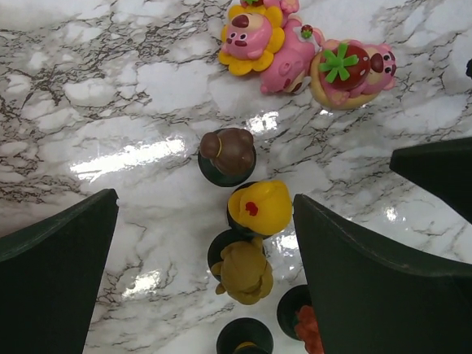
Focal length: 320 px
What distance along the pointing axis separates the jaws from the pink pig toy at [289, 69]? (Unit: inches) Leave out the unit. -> 4.5
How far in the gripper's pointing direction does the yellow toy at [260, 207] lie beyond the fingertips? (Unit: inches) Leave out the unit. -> 1.0
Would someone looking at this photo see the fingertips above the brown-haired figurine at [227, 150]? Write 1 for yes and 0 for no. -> 0
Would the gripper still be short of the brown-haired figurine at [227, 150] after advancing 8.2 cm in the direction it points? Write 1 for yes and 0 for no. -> 0
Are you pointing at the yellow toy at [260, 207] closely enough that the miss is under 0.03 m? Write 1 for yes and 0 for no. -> 0
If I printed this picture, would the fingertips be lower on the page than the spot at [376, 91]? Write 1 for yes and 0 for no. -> 1
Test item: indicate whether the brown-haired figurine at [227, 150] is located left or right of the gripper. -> right
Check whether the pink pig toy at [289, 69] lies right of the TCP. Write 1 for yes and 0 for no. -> 1
